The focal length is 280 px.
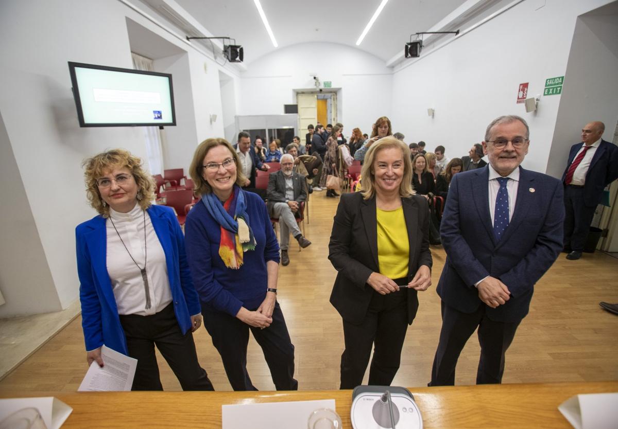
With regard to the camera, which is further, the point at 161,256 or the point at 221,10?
the point at 221,10

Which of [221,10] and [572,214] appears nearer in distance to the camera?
[572,214]

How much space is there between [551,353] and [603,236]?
3106 millimetres

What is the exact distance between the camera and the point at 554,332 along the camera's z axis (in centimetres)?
256

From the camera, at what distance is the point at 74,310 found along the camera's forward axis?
2998 mm

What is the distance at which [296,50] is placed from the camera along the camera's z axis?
11.8m

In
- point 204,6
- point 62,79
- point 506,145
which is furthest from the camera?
point 204,6

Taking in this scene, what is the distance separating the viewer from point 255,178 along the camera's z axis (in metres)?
5.26

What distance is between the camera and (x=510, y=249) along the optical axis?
1.45m

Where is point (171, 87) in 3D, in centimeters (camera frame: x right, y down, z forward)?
(-220, -203, 449)

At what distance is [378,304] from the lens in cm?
153

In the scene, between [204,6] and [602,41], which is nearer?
[602,41]

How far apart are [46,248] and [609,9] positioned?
23.2ft

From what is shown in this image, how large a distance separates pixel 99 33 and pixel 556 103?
6434 millimetres

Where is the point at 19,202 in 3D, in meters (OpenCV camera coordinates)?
(-2.68, -0.11, 2.60)

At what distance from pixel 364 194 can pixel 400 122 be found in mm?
11116

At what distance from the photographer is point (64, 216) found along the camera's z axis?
3.02 m

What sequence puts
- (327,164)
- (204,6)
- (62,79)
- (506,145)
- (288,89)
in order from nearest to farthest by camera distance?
1. (506,145)
2. (62,79)
3. (204,6)
4. (327,164)
5. (288,89)

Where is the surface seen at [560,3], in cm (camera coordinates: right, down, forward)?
(359, -302, 400)

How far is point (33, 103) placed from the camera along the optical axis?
267 cm

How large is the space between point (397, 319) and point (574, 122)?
4.65 m

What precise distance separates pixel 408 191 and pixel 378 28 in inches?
390

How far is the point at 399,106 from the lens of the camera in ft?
37.3
